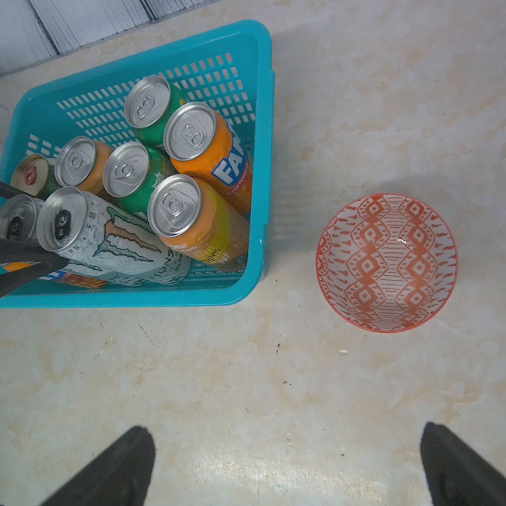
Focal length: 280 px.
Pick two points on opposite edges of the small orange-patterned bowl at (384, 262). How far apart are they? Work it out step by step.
True size ≈ 11.5 cm
Edges: (316, 263), (457, 263)
Size in pixels = 457 - 316 = 141 px
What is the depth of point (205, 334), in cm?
34.1
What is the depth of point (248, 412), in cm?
30.9
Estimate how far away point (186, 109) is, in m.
0.257
